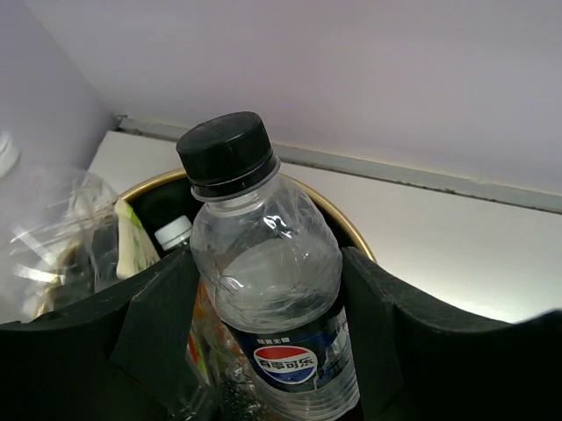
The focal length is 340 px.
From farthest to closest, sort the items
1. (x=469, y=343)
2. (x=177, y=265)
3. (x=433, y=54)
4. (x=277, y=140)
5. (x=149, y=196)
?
(x=277, y=140)
(x=433, y=54)
(x=149, y=196)
(x=177, y=265)
(x=469, y=343)

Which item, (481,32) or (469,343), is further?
(481,32)

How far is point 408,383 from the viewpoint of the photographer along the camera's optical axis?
7.0 cm

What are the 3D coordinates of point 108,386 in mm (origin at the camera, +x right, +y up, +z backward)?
(-37, -36, -72)

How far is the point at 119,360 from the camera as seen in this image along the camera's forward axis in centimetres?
7.7

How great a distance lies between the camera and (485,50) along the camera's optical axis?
326 millimetres

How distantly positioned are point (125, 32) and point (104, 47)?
55mm

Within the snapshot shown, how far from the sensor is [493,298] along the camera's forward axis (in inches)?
17.45

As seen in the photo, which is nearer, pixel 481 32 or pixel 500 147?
pixel 481 32

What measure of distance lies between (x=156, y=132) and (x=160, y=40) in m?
0.188

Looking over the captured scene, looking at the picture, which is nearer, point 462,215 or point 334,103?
point 334,103

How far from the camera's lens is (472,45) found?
32.5cm

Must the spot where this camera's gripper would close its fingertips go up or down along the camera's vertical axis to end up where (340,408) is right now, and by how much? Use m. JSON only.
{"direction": "down", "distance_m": 0.074}

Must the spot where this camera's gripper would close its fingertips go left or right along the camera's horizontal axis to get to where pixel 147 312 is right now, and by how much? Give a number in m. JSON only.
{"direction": "left", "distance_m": 0.031}

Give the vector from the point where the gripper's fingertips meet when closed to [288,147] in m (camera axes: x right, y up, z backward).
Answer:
(0.014, 0.126, -0.407)

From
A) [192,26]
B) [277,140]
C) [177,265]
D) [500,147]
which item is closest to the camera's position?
[177,265]

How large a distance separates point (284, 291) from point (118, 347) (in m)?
0.056

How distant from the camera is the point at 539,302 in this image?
1.437 ft

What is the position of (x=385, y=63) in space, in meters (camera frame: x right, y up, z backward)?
(0.110, 0.165, -0.370)

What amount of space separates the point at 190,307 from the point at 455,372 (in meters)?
0.101

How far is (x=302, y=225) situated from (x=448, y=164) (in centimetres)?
44.6

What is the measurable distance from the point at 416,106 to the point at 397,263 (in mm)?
206

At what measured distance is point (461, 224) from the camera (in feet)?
1.587

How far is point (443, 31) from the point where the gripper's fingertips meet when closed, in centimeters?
29.9

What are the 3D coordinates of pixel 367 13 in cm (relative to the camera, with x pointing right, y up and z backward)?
(8.0, 19.2, -32.3)

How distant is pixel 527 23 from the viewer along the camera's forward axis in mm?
295

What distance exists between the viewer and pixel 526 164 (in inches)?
17.94
